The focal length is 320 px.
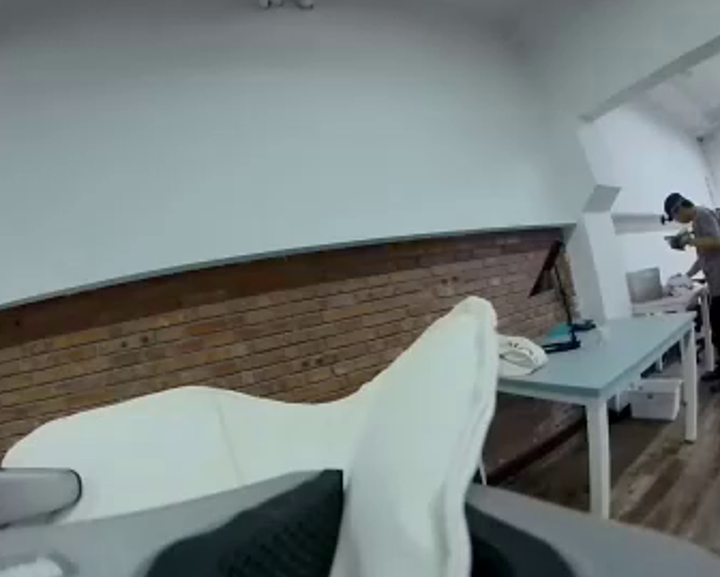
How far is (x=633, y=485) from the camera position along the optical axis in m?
1.166

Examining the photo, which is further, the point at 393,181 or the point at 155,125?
the point at 393,181

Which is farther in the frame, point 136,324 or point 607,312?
point 607,312

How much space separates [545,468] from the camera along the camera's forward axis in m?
1.603

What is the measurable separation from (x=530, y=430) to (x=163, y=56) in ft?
8.962

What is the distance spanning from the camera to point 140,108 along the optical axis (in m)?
1.085

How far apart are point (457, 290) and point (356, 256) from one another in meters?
0.582

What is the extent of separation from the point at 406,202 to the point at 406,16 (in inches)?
53.11

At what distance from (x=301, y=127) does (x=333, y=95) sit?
26.1 cm

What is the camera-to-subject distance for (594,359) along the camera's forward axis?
1.105 m

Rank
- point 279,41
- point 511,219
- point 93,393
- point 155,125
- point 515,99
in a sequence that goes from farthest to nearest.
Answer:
point 515,99
point 511,219
point 279,41
point 155,125
point 93,393

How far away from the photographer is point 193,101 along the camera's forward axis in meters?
1.171

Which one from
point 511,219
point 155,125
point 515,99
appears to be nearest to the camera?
point 155,125

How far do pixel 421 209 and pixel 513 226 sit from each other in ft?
2.022

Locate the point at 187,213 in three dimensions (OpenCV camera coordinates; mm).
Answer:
(-629, -282, 1103)

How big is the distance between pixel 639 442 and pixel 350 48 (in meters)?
2.809

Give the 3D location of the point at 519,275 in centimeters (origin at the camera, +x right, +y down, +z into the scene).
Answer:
(97.7, -8.9, 187.5)

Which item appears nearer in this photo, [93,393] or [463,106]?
[93,393]

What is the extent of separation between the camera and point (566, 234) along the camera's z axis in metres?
2.097

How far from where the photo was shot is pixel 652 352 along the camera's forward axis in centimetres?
98.2

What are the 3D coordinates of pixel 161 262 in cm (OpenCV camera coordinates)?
(-69.7, -9.9, 104.5)

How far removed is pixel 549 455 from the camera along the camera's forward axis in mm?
1714

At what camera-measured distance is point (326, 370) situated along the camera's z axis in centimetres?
134.4
